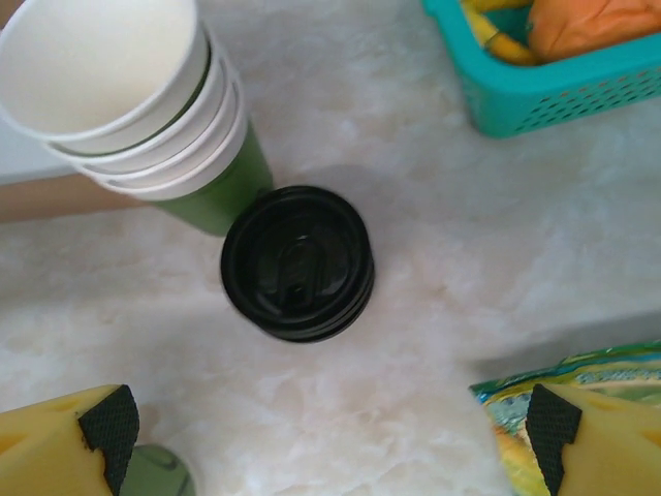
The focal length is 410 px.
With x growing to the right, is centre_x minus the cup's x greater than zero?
Yes
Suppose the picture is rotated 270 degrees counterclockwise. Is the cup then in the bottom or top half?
Top
